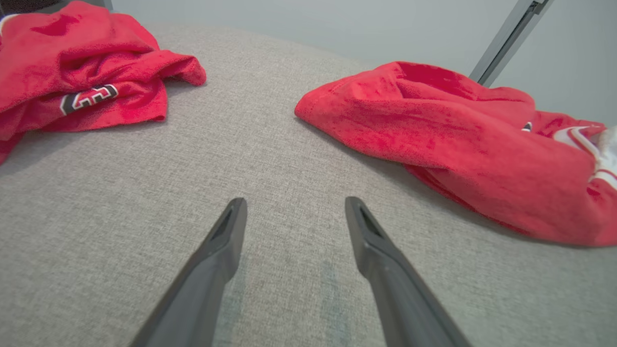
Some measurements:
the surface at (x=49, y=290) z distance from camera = 4.2 inches
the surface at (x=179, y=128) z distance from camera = 7.2 inches
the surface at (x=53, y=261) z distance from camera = 4.5 inches
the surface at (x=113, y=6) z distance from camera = 26.5 inches
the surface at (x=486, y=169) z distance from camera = 6.1 inches
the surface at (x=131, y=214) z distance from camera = 5.3 inches
